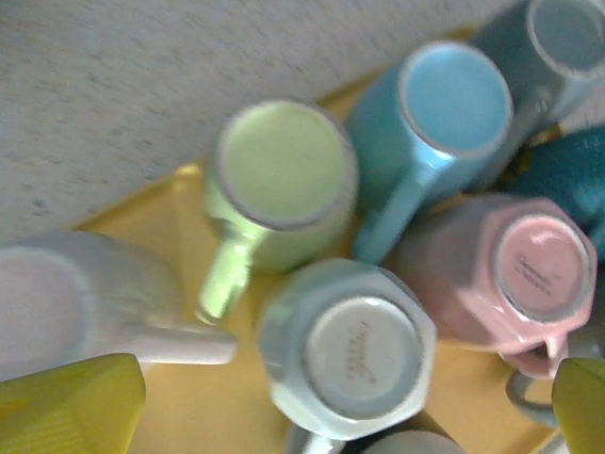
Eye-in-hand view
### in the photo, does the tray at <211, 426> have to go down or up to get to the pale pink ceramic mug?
up

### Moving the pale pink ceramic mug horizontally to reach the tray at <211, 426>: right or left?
left

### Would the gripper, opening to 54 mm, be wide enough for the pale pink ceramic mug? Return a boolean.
false

